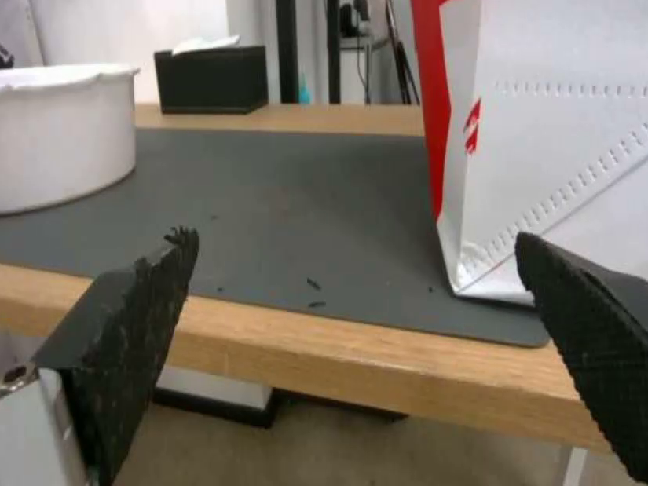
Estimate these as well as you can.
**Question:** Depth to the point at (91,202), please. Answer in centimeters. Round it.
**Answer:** The depth is 42 cm.

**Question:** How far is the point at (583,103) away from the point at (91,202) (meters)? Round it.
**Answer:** Estimated: 0.45 m.

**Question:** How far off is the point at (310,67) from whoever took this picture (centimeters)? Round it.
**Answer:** Approximately 135 cm.

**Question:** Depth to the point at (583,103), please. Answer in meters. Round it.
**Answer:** Approximately 0.20 m.

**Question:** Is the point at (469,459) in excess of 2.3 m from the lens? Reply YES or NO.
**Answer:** NO

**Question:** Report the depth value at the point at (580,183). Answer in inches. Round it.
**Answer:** The camera is 8 in from the point at (580,183).

